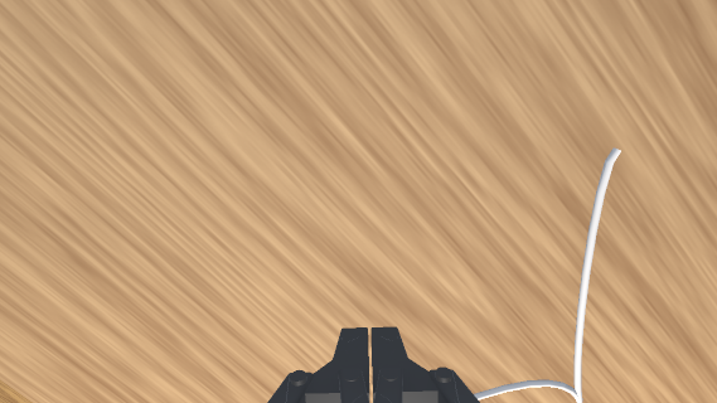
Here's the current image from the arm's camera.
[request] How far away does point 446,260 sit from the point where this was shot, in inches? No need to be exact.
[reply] 10 in
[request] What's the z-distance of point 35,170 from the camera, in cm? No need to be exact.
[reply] 24 cm
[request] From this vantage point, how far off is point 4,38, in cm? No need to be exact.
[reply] 21 cm
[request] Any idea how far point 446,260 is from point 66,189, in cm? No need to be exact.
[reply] 25 cm
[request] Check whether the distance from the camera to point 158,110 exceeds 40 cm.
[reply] nope
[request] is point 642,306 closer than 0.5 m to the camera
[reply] yep
